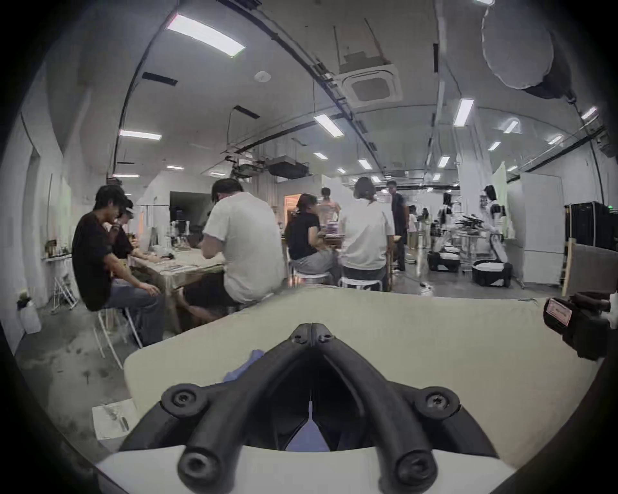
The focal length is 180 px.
Operator: What's the depth to pixel (199, 165)?
Robot: 579 cm
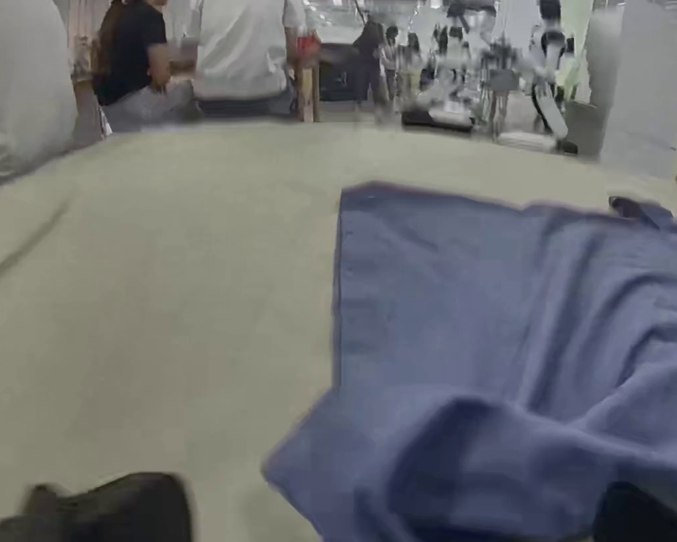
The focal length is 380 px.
Operator: What's the depth to pixel (462, 477)?
Robot: 11 cm
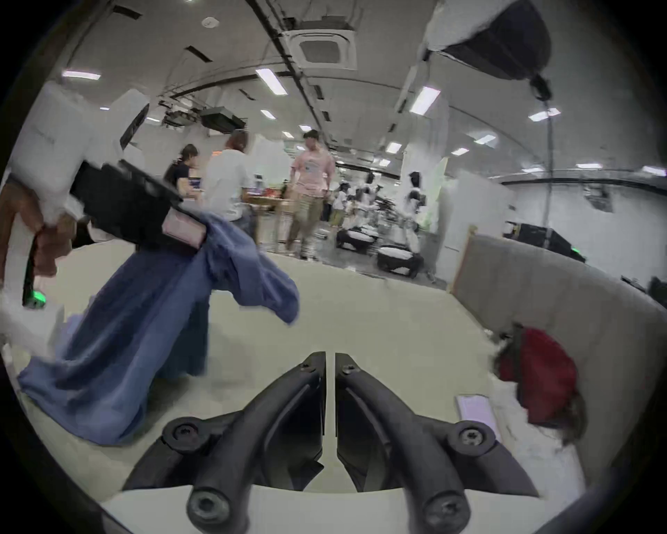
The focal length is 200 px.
Operator: What's the depth to pixel (354, 261)?
Robot: 301 cm
